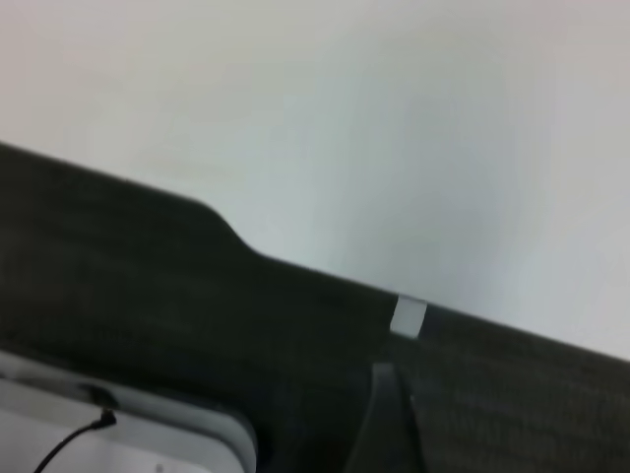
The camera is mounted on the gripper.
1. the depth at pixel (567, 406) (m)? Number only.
1.312
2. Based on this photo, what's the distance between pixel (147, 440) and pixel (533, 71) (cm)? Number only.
89.5
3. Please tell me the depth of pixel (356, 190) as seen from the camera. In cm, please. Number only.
45.6
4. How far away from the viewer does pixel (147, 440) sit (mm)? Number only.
1067
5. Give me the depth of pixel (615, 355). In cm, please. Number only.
45.6
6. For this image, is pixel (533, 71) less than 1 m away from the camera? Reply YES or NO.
YES
